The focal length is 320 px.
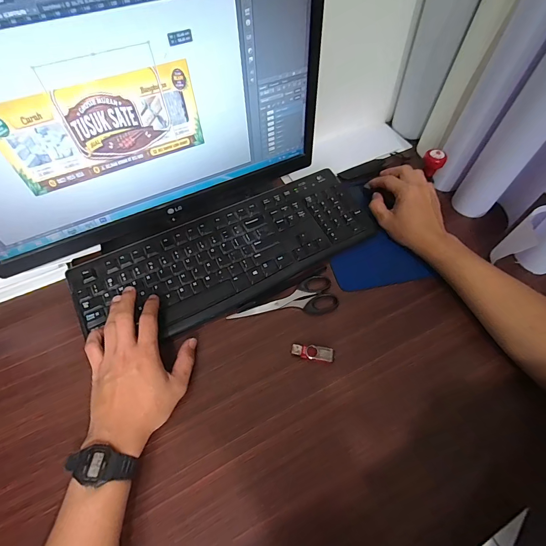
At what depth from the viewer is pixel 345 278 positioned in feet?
1.548

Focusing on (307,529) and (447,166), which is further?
(447,166)

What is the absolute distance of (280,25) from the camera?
1.085ft

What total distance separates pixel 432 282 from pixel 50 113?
49.6 centimetres

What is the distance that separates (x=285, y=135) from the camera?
43.6cm

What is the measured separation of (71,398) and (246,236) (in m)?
0.307

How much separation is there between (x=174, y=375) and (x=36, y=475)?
0.174 metres

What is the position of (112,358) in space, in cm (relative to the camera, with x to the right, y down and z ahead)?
(-17.8, 9.5, 35.6)

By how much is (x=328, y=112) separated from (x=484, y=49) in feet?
0.977

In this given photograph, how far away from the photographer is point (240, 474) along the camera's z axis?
13.65 inches

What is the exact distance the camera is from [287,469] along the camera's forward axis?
0.350 metres

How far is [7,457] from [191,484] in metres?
0.207

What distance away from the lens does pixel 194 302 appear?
0.436 meters

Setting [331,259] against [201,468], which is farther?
[331,259]

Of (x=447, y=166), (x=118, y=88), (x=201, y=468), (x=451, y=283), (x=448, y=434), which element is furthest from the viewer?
(x=447, y=166)

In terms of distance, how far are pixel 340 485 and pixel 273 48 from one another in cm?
47.7

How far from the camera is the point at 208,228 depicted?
486mm

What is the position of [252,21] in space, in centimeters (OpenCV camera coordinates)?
(-2.1, -24.9, 31.7)

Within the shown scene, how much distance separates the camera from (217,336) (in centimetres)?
42.8

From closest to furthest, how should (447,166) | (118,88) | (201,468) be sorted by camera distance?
(118,88)
(201,468)
(447,166)

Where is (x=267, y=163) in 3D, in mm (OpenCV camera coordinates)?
(-8, -156, 457)

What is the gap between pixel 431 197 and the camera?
0.483m

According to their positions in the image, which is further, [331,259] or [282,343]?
[331,259]
